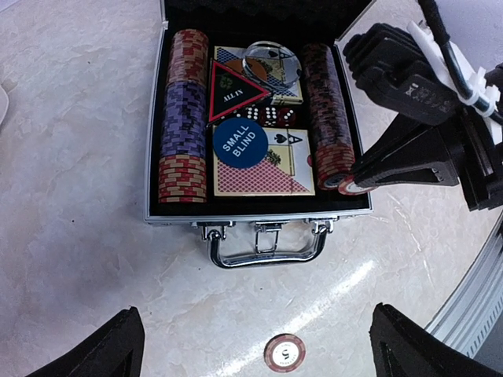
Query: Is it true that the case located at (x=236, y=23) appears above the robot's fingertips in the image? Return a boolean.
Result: True.
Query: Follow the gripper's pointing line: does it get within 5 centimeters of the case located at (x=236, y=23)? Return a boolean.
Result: false
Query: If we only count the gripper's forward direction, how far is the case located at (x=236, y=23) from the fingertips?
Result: 25.0 centimeters from the fingertips.
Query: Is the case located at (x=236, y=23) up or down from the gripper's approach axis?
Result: The gripper should go up.
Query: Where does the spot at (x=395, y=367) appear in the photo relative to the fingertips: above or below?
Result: In the photo, the spot at (x=395, y=367) is below the fingertips.
